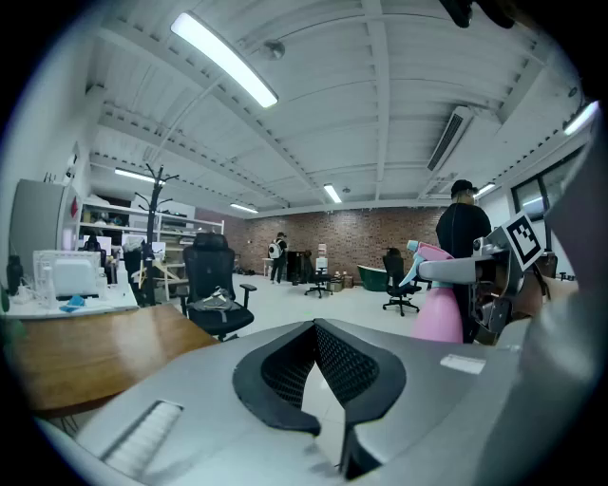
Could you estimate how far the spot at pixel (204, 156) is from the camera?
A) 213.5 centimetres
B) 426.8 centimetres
A)
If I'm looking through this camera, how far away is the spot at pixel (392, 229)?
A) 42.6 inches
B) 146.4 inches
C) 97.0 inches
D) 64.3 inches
B)
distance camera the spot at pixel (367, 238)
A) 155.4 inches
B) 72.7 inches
A)
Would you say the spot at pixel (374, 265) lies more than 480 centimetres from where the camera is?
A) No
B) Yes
A)
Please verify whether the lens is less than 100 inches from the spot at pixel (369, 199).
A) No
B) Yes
A)
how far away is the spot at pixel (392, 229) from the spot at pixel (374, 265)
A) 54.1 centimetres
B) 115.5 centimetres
B)
